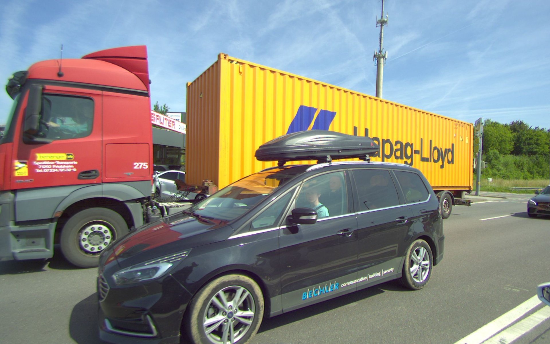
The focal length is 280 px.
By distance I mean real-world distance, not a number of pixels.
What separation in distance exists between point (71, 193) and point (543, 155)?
104 metres

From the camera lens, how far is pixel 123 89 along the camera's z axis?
5.01m

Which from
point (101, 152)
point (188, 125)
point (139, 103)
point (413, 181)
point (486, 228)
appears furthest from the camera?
point (486, 228)

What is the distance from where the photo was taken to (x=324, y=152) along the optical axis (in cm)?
375

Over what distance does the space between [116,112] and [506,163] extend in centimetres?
8213

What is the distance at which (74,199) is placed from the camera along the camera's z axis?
4641mm

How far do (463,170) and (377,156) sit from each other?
417 inches

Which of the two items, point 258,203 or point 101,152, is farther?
point 101,152

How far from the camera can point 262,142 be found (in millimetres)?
6550

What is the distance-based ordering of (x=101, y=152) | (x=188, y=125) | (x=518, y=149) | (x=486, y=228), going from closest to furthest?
(x=101, y=152), (x=188, y=125), (x=486, y=228), (x=518, y=149)

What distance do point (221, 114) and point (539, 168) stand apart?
296ft

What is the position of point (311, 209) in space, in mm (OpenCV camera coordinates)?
(528, 534, 4371)

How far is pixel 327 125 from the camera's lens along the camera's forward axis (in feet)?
25.2

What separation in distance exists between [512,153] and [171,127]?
9793 centimetres

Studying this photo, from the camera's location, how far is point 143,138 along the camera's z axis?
522cm

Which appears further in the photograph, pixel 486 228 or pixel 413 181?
pixel 486 228

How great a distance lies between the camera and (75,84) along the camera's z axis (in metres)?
4.84

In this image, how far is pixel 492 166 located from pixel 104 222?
76787mm

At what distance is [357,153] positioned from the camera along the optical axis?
4.04 m

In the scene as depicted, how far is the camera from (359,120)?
8482 mm

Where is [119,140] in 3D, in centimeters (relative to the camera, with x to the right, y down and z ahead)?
(-290, -60, 520)

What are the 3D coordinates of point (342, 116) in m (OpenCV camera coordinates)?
(1.85, -1.57, 8.01)

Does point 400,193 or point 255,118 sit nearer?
point 400,193
